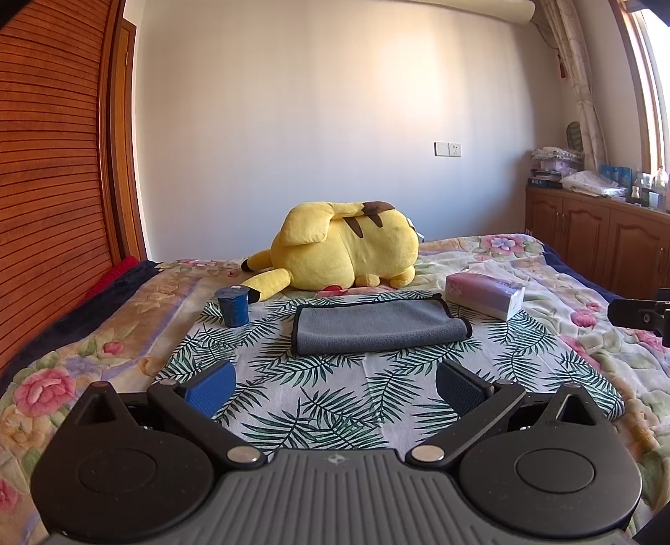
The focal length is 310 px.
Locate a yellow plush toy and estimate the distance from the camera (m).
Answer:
(344, 252), 0.761 m

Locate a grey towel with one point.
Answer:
(377,327)

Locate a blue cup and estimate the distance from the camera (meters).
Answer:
(233,308), 0.553 meters

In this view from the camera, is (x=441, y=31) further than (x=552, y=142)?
No

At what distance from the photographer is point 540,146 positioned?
5.222 feet

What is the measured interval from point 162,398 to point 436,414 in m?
0.322

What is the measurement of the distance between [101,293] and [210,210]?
1176 millimetres

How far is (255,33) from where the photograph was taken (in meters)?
1.316

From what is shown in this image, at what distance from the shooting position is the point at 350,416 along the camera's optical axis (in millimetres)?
341

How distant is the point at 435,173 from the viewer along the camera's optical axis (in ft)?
5.492

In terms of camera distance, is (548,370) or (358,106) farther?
(358,106)

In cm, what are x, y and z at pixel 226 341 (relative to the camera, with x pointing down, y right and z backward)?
(8.9, -19.6, -51.9)

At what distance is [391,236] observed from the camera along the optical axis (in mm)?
763

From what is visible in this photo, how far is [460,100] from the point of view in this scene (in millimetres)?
1515

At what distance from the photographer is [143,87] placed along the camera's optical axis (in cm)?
135.9

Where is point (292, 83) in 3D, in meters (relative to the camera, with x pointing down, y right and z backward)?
(-1.160, -0.259, -1.460)

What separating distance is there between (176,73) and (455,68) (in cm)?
169.0

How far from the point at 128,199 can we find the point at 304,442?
1830 millimetres

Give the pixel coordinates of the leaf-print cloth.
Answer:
(318,403)

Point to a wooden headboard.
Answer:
(46, 189)

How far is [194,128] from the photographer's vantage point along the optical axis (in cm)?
150.7

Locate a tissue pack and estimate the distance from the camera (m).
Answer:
[486,296], 0.553 m

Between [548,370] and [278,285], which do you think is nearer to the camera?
[548,370]
